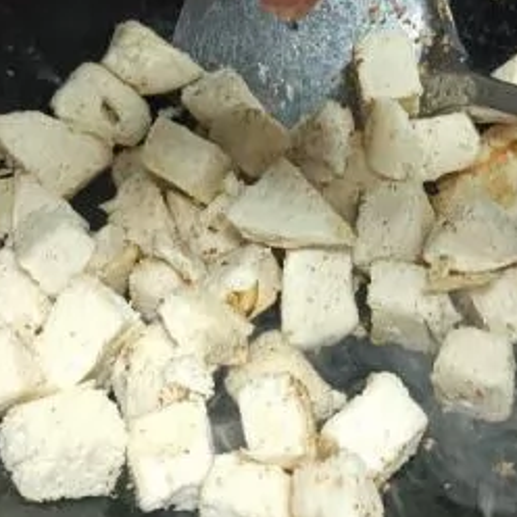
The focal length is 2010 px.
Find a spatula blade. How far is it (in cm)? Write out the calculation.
Position in the image: (307, 40)
Edge pixels: (180, 48), (449, 17)
Apparent span = sqrt((449 - 180)^2 + (48 - 17)^2) = 271 px
Real span ≈ 7.8 cm
Depth = focal length * real span / apparent span = 2010 * 7.8 / 271 = 57.9 cm
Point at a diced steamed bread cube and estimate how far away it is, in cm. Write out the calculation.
Position in the image: (63, 445)
Edge pixels: (1, 459), (124, 432)
Apparent span = sqrt((124 - 1)^2 + (459 - 432)^2) = 126 px
Real span ≈ 3.2 cm
Depth = focal length * real span / apparent span = 2010 * 3.2 / 126 = 51.0 cm
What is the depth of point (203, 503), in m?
0.50
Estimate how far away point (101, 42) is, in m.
0.58
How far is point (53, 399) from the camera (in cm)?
51.7
